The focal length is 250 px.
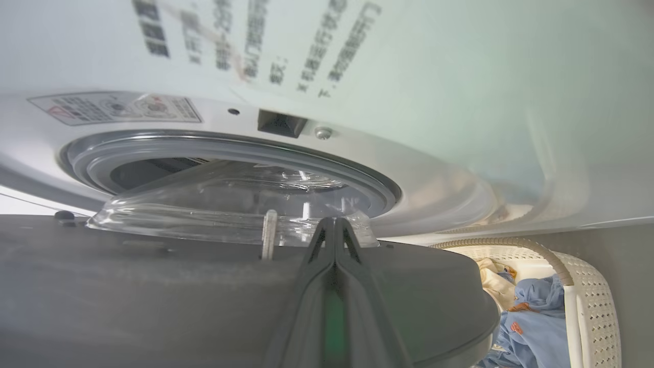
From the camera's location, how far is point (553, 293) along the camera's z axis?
0.35 metres

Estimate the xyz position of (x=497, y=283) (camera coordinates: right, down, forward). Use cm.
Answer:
(29.6, 17.9, 43.3)

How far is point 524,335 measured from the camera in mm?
344

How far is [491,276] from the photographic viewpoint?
17.54 inches

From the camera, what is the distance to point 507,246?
36.1 cm

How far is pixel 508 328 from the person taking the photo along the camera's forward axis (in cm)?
37.5

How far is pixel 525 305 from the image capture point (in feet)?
1.25

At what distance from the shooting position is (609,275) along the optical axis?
1.043 ft

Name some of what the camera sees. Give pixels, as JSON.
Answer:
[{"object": "grey rubber gasket", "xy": [230, 148]}]

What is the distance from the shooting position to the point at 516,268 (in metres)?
0.43
